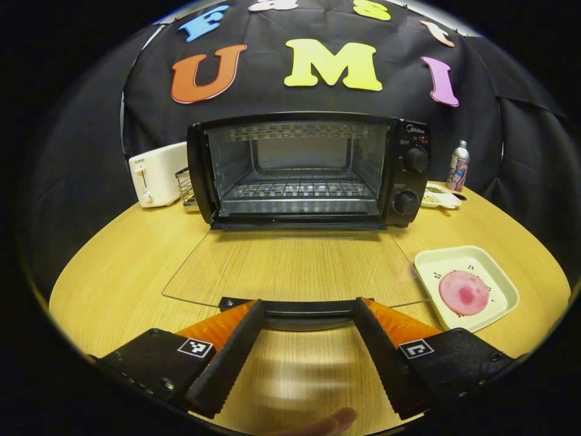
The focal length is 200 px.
point [189, 287] depth (from camera): 7.5 inches.
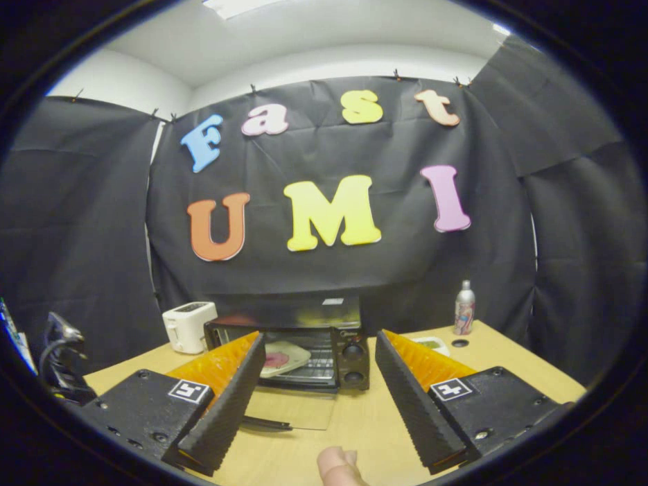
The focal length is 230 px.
point [391, 206] depth (from camera): 30.8 inches.
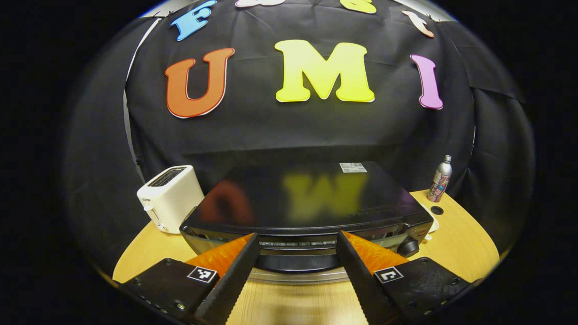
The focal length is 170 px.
point [195, 264] depth (from camera): 3.0 inches.
